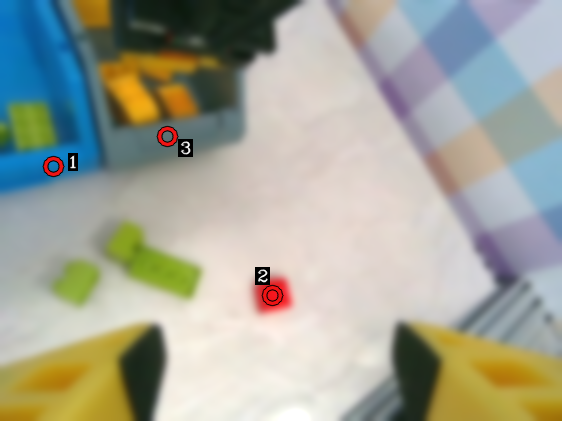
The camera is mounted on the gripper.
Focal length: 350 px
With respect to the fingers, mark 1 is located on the left.
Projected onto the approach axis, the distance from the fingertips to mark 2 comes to 21.6 cm.
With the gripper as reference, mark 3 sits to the left.
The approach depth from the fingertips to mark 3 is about 27.0 cm.
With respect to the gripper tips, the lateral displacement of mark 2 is 0.4 cm to the left.
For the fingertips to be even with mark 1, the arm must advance 20.8 cm.
